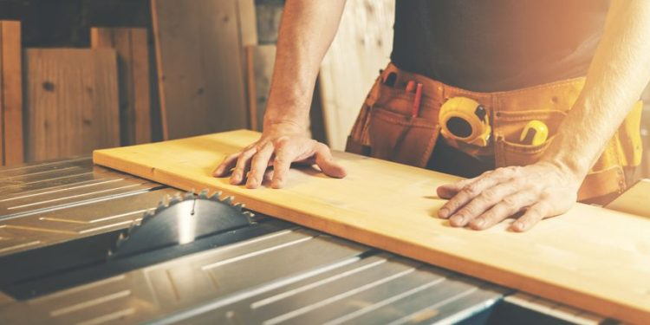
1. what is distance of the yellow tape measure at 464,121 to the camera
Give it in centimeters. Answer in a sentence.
The yellow tape measure at 464,121 appears at a camera distance of 171 cm.
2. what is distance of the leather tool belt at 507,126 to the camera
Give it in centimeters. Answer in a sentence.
The leather tool belt at 507,126 appears at a camera distance of 169 cm.
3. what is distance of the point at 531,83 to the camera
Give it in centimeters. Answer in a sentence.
The point at 531,83 appears at a camera distance of 170 cm.
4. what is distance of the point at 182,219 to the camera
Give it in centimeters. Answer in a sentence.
The point at 182,219 appears at a camera distance of 123 cm.
